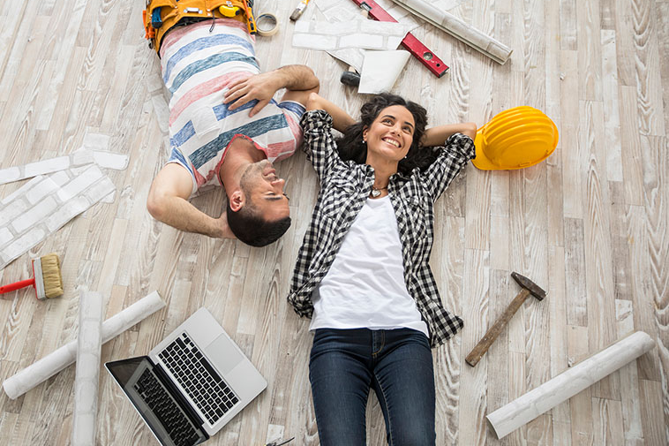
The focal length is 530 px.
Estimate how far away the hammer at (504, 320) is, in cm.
193.6
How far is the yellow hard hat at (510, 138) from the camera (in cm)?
196.9
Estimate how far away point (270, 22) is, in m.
2.453
